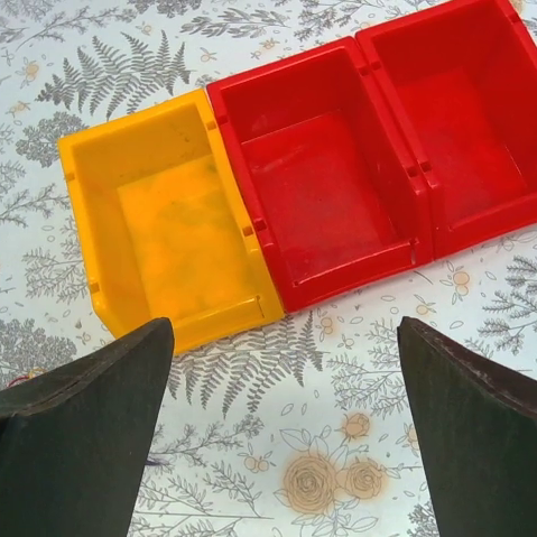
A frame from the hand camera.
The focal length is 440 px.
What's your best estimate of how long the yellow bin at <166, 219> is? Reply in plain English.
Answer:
I'd guess 7.2 inches.
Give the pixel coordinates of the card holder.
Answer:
I'd need a view that shows the card holder, and this one doesn't.
